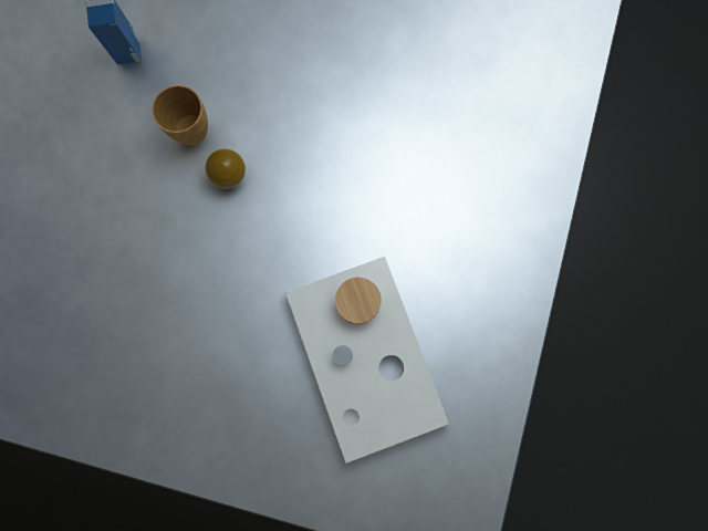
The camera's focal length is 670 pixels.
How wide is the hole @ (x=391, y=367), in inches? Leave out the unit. 1
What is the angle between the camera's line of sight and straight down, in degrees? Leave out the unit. 9
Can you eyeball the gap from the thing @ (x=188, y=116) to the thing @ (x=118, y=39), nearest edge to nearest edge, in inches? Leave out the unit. 3
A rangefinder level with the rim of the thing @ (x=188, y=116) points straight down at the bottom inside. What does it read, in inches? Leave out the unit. 2
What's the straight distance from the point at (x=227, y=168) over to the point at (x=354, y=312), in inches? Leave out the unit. 7
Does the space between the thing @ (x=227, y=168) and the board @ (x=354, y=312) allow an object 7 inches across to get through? No
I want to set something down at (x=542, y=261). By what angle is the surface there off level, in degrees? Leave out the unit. 0
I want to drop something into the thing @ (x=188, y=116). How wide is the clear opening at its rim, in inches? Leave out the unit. 2
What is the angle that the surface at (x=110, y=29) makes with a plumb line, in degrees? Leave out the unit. 2
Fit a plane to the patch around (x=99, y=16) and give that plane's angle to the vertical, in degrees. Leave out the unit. 90
